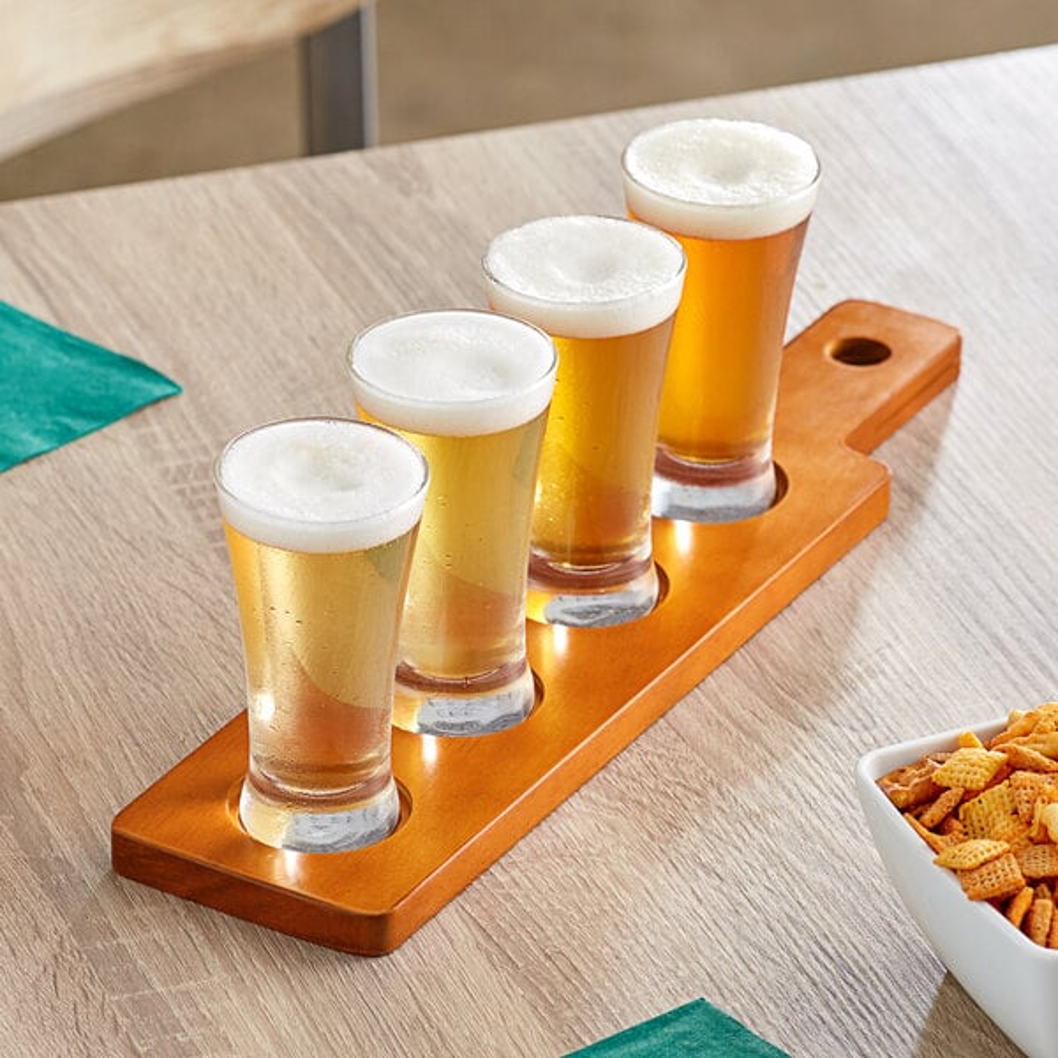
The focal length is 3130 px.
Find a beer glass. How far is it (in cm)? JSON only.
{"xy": [321, 623], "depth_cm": 87.3}
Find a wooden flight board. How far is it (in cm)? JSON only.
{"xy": [572, 669], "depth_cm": 100.1}
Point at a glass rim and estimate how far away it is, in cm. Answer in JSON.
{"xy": [325, 522], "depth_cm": 85.1}
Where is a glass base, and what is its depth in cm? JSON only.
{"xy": [318, 820], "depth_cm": 91.8}
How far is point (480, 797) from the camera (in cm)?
93.9
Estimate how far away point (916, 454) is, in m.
1.150
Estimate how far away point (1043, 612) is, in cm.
104.9
